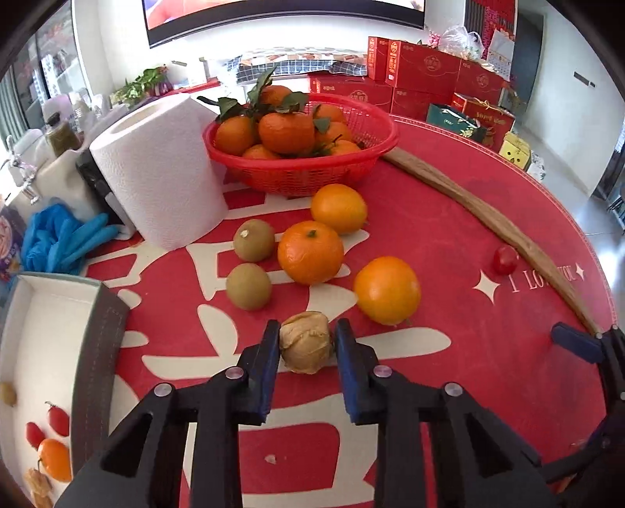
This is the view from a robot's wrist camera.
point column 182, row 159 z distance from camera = 0.125 metres
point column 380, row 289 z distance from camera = 0.108 metres
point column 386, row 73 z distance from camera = 0.962 metres
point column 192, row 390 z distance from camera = 0.071 metres
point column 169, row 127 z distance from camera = 0.105 metres
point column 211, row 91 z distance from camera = 1.081 metres
